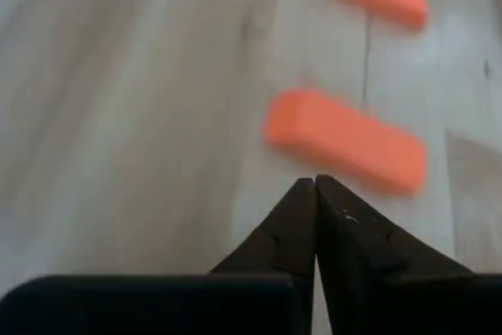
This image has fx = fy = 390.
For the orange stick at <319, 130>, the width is 0.9 in.
